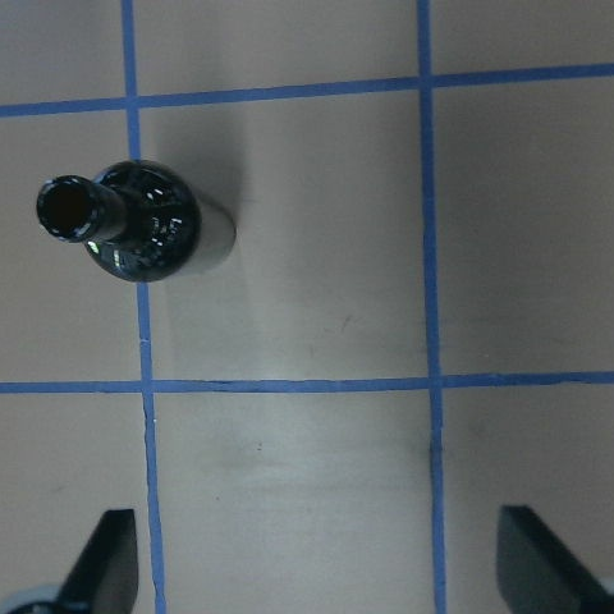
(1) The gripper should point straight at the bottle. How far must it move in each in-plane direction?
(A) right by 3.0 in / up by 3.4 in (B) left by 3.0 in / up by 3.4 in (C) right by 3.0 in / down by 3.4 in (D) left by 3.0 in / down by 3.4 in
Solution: B
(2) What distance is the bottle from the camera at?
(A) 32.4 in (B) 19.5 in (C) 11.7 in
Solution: C
